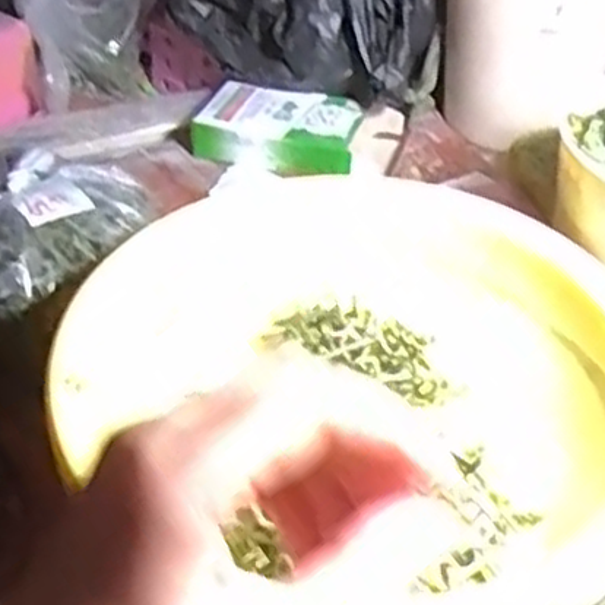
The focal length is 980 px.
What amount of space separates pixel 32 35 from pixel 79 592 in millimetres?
549

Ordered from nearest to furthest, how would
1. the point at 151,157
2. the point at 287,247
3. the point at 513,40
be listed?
the point at 287,247
the point at 513,40
the point at 151,157

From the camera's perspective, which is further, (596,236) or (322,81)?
(322,81)

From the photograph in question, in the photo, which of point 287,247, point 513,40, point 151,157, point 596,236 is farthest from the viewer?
point 151,157

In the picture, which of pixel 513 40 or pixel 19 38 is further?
pixel 19 38

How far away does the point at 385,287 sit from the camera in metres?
0.467

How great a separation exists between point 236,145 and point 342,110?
0.247 ft

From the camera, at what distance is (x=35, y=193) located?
47.7 cm

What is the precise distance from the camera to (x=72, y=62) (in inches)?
27.89

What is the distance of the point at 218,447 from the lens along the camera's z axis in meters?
0.215

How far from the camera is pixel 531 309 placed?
0.435 metres

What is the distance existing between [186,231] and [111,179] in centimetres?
8.7

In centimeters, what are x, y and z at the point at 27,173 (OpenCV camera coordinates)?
(-14.0, -6.6, 48.8)

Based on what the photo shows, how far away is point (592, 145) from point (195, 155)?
0.889 feet

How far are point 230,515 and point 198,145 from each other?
431 millimetres

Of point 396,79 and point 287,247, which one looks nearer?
point 287,247

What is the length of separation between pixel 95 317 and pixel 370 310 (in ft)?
0.443

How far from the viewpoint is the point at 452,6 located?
602 mm

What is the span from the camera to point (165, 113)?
66.4cm

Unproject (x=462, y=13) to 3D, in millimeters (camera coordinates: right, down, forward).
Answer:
(97, -175, 598)

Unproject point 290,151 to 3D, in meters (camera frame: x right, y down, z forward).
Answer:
(-0.008, -0.093, 0.598)

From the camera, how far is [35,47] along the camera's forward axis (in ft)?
2.241

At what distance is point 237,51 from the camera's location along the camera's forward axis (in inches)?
25.96
